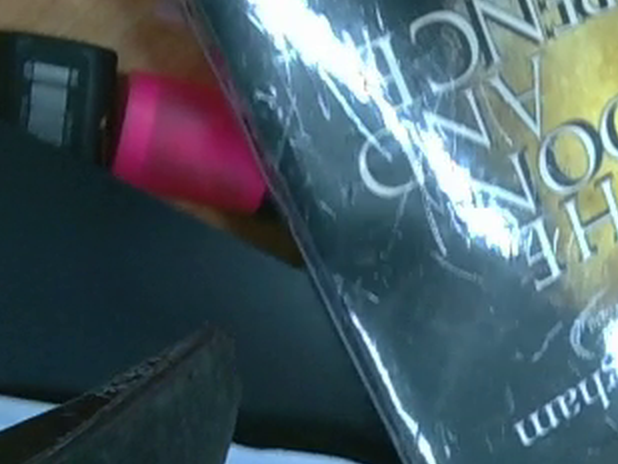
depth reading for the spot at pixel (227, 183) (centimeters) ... 20.1
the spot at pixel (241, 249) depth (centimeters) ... 19.7
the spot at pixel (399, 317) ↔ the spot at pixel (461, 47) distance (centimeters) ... 6.0
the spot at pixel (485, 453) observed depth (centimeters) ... 20.4
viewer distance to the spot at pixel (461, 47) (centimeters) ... 18.3
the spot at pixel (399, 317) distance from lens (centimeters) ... 19.1
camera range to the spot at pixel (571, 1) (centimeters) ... 18.8
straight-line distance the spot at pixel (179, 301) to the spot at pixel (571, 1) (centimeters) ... 11.0
